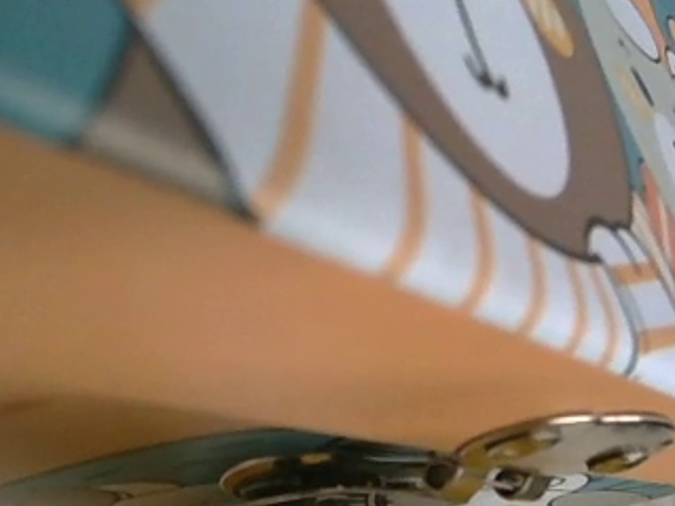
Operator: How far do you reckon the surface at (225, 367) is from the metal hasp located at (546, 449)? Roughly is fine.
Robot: roughly 0.03 m
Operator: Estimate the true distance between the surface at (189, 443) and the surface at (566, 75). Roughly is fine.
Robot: roughly 0.04 m
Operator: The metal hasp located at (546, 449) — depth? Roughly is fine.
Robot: roughly 0.07 m
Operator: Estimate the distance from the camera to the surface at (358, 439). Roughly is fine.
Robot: roughly 0.06 m
